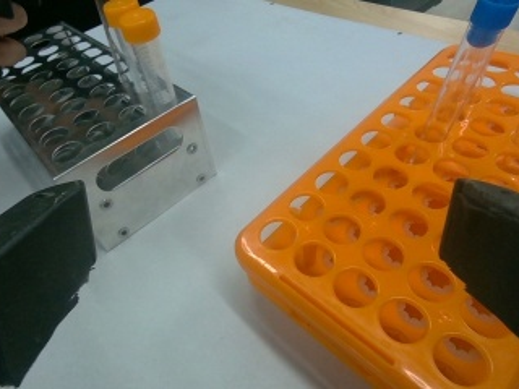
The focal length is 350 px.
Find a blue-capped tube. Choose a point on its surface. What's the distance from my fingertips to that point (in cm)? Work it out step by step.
Where the fingertips would meet: at (269, 214), depth ≈ 11.2 cm
Blue-capped tube: at (459, 73), depth ≈ 17.4 cm
Forward = object depth - fingertip depth = 17.4 - 11.2 = 6.2 cm
Right of the fingertips ≈ 10.0 cm
Down from the fingertips ≈ -6.6 cm
Distance = √(forward² + right² + down²) = √(6.2² + 10.0² + (-6.6)²) = 13.5 cm
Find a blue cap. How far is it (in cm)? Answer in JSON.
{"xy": [495, 20], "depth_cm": 14.6}
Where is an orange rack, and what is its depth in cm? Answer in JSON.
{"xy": [338, 256], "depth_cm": 16.4}
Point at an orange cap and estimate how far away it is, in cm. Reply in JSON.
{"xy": [140, 28], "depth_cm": 19.0}
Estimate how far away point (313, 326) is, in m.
0.16
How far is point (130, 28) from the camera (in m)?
0.19
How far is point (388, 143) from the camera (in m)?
0.21
